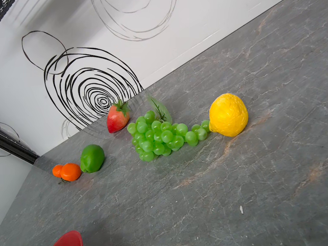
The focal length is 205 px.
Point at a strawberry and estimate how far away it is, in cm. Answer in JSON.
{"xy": [117, 118], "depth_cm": 49.0}
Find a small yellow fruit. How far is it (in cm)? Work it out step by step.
Position in the image: (227, 115)
Edges: (209, 109), (247, 121)
Span in pixels = √((247 - 209)² + (121 - 109)²) = 40 px
Real span ≈ 5.4 cm
Depth = focal length · real span / span in pixels = 205 · 5.4 / 40 = 27.7 cm
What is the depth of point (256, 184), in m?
0.24
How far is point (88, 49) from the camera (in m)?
0.56
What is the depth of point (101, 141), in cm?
55.7
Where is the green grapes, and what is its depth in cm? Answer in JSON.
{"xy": [163, 137], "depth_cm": 31.4}
